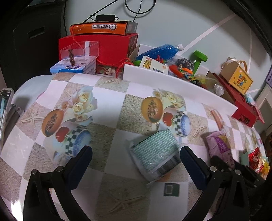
(1) How far is the green-and-white striped snack packet seen at column 155, row 153 located from the surface at column 86, row 165?
Solution: Straight line: 76 millimeters.
(2) Which one is more in the foreground, the surface at column 204, row 141 or the green-and-white striped snack packet seen at column 155, row 153?
Solution: The green-and-white striped snack packet seen at column 155, row 153 is the nearer one.
(3) For this image, is the surface at column 108, row 61 less than 100 millimeters away from the camera?
Solution: no
(4) What is the depth value of the surface at column 162, row 172?
Solution: Looks like 103 millimeters.
